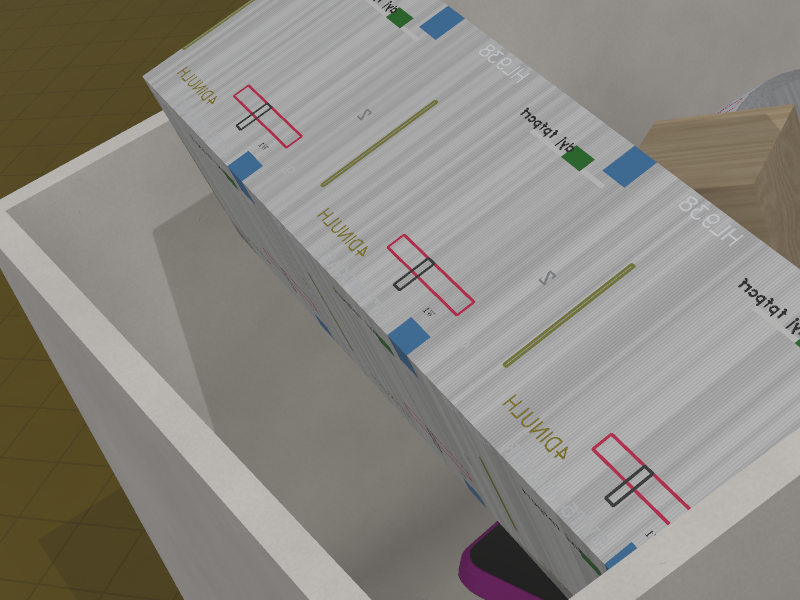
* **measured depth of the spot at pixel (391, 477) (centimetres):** 55.4
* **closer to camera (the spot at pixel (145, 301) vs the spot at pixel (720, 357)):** spot at pixel (720, 357)
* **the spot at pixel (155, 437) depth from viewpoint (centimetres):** 33.4
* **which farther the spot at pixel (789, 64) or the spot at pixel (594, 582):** spot at pixel (789, 64)
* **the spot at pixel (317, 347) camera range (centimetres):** 50.9
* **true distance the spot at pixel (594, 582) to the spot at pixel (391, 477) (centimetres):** 30.7
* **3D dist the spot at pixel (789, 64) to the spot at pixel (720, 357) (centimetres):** 33.3
